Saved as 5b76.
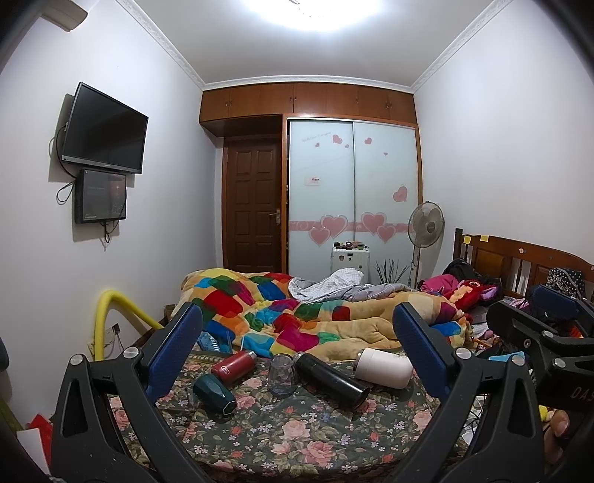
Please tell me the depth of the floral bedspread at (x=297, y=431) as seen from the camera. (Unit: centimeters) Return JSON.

{"value_cm": 33.5}

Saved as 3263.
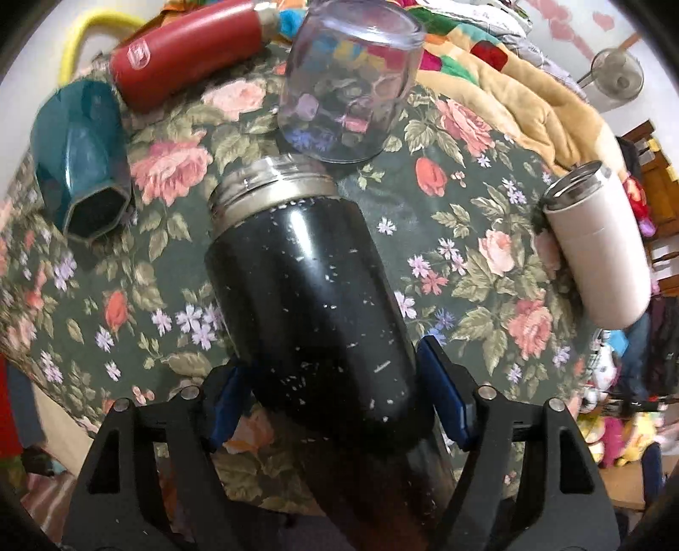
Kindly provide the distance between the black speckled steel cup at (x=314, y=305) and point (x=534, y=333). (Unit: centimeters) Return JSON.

{"value_cm": 18.4}

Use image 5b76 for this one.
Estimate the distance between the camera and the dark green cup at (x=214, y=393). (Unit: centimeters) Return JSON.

{"value_cm": 37.3}

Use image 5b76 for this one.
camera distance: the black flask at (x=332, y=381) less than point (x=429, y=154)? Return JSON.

{"value": true}

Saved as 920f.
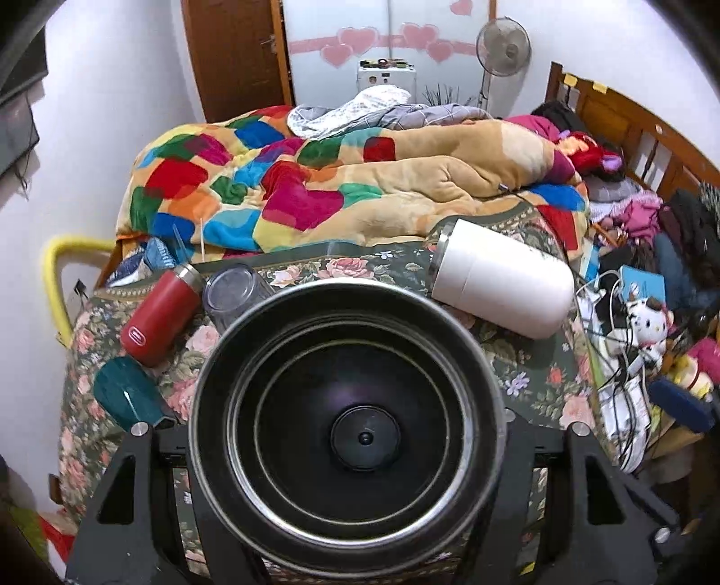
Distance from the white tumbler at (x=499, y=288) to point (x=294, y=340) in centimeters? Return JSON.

{"value_cm": 19.0}

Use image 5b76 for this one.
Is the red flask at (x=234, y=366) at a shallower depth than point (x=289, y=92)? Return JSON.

{"value": true}

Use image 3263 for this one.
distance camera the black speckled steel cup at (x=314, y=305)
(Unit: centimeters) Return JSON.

{"value_cm": 6.9}

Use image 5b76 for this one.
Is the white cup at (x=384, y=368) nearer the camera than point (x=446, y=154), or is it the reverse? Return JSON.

{"value": "white cup at (x=384, y=368)"}

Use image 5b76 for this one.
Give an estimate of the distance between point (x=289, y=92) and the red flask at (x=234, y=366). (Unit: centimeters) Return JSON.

{"value_cm": 260.7}

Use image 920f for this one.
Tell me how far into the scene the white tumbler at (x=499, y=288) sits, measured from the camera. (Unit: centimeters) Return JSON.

{"value_cm": 21.7}

